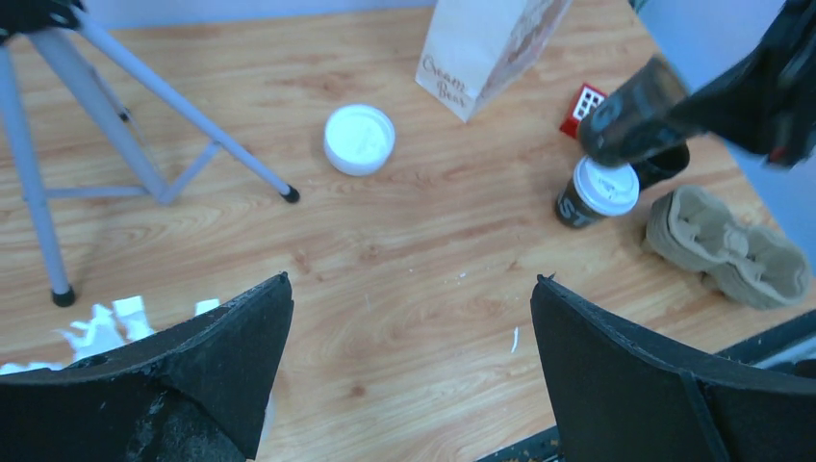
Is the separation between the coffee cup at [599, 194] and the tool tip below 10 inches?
Nope.
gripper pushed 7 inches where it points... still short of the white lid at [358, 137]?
Yep.
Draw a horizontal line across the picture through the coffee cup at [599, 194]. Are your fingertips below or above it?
Below.
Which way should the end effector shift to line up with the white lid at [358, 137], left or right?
Left.
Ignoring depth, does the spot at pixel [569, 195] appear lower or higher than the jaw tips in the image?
Higher.
